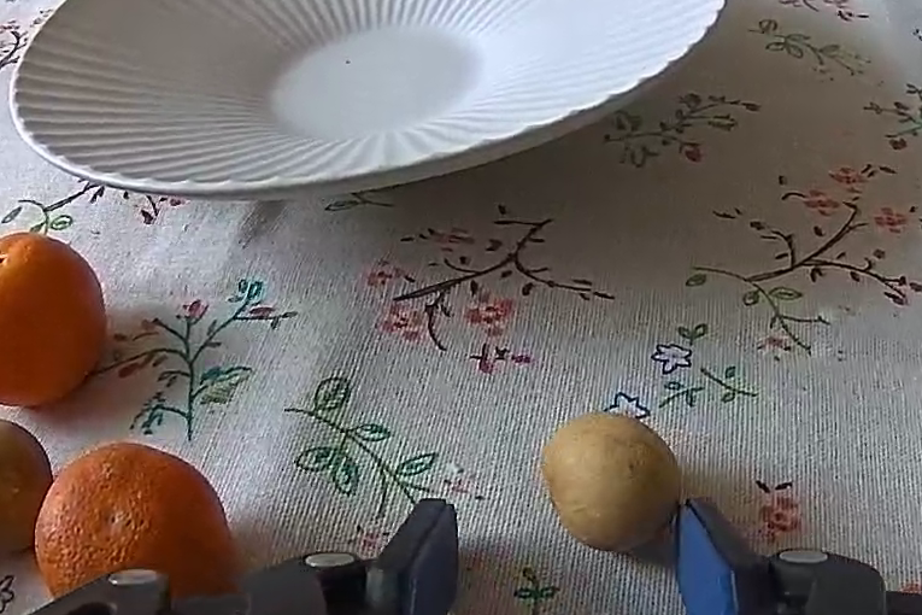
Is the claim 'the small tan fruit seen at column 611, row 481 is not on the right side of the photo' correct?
no
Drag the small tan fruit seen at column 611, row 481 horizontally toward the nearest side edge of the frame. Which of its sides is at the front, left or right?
right
